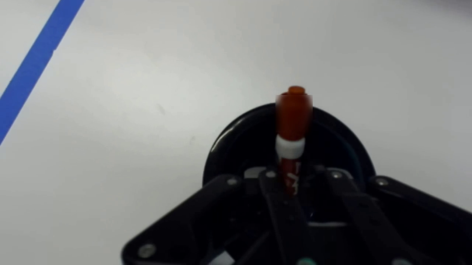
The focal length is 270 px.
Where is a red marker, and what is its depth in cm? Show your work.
Position in the image: (294, 130)
Endpoints: (275, 140), (305, 140)
Apparent size = 305 − 275 = 30 px
Physical size ≈ 1.7 cm
Depth = focal length × physical size / apparent size = 270 × 1.7 / 30 = 15.3 cm
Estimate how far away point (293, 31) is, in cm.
29.4
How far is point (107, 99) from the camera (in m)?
0.267
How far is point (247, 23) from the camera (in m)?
0.295
